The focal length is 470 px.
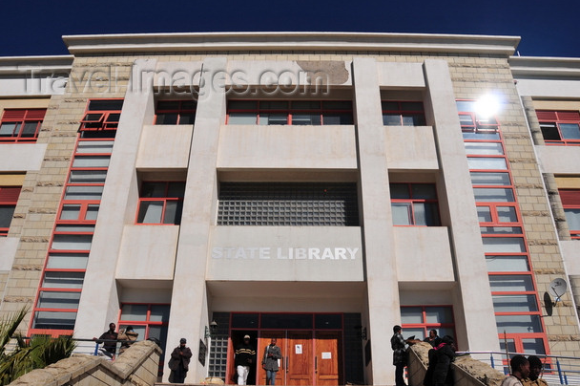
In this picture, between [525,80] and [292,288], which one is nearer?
[292,288]

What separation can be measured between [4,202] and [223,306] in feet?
32.2

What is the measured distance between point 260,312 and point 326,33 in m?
12.3

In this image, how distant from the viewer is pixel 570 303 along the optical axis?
15.7 m

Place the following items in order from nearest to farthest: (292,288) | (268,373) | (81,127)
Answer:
(268,373), (292,288), (81,127)

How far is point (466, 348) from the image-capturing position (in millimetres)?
14968

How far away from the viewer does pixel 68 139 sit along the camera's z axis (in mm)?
19608

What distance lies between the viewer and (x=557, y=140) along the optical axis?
19500mm

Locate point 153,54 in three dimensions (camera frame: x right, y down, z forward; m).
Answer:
(-6.15, -6.19, 21.43)

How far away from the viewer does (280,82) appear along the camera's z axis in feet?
65.9

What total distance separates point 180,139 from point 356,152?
7.01 m

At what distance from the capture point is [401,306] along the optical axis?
1640cm

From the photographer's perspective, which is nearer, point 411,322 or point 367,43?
point 411,322

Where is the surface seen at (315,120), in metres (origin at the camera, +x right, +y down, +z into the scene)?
(1.08, -3.07, 20.21)

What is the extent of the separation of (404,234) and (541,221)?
5215 mm

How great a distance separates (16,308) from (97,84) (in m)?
9.87

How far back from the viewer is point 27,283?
16.7 m

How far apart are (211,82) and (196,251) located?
7722 mm

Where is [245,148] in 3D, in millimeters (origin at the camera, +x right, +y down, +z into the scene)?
(-1746, -1745, 18647)

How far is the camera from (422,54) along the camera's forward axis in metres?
21.1

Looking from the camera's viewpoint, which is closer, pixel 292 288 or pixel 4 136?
pixel 292 288

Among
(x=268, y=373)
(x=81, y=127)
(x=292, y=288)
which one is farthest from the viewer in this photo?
(x=81, y=127)

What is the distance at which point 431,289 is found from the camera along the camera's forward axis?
16.6 metres
